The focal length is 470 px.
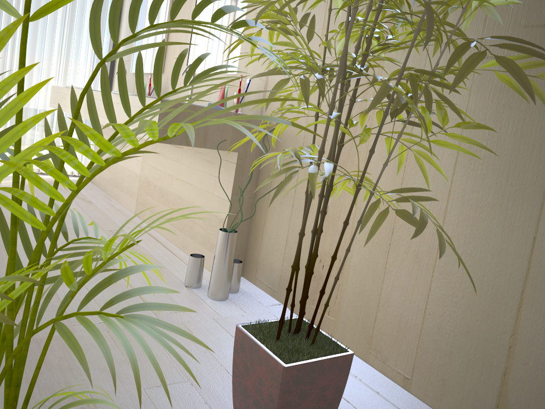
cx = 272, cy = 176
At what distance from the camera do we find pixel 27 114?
3.84 metres

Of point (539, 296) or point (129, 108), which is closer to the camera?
point (129, 108)

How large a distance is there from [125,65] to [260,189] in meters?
2.37

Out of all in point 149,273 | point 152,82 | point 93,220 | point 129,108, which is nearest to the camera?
point 129,108

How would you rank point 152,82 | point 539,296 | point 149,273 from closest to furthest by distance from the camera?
point 539,296 < point 149,273 < point 152,82

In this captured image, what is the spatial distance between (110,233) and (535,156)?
2180mm

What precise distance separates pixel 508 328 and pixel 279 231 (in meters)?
1.04

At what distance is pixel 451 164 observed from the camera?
4.62 ft

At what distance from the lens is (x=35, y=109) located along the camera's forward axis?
12.7ft

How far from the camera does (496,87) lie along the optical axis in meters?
1.31

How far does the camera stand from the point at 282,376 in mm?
962

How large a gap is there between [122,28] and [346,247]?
3302 mm

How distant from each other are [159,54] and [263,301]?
56.0 inches

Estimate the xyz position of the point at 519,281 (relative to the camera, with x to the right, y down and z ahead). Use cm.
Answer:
(64, 27, 122)

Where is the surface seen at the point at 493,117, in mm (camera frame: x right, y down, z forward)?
(614, -162, 1312)

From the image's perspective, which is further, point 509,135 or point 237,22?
point 509,135

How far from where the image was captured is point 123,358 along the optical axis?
1389mm

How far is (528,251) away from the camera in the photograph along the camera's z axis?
3.97 ft

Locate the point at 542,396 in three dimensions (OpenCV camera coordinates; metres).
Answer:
(0.66, 0.54, 1.16)

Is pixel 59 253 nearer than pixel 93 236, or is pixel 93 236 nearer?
pixel 59 253

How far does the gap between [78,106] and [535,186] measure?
1.10 m

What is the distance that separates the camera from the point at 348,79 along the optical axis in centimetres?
99

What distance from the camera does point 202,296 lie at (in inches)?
77.2
